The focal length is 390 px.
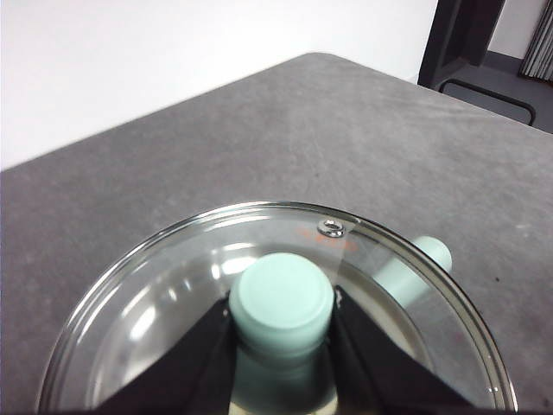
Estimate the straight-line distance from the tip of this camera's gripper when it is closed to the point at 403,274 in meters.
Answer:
0.067

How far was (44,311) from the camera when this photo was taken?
356 millimetres

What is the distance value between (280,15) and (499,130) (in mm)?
447

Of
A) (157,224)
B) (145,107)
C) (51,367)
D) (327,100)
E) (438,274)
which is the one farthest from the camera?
(327,100)

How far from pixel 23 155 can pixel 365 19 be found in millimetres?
819

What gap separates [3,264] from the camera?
0.392 meters

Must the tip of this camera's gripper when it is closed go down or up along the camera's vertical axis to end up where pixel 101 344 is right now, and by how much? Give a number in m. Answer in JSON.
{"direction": "down", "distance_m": 0.021}

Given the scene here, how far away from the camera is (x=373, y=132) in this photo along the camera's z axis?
0.631 metres

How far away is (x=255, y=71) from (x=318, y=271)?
727 millimetres

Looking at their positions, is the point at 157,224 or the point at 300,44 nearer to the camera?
the point at 157,224

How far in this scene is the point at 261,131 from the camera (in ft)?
2.014

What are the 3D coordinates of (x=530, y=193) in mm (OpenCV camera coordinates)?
(335, -20, 533)

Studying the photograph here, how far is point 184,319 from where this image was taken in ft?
0.524

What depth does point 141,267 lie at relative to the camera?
164 millimetres

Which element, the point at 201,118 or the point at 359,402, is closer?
the point at 359,402

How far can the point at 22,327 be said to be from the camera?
0.343 m

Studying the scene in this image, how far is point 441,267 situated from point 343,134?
479mm

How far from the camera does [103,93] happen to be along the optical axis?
55.9 cm

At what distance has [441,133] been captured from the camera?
640 millimetres

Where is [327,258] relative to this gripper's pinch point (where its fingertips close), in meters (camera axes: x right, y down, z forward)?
(0.019, -0.007, 0.047)

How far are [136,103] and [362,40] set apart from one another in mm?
650

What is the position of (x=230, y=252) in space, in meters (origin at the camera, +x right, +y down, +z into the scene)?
(-0.023, 0.020, 0.173)

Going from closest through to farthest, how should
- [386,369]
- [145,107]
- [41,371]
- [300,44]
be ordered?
[386,369] → [41,371] → [145,107] → [300,44]

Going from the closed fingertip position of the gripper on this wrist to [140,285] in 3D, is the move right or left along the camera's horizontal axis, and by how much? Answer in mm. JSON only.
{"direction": "left", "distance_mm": 59}

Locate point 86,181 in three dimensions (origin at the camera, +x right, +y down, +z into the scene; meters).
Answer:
(-0.247, -0.034, 0.497)

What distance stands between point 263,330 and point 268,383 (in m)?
0.019

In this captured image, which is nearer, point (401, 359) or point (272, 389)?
point (401, 359)
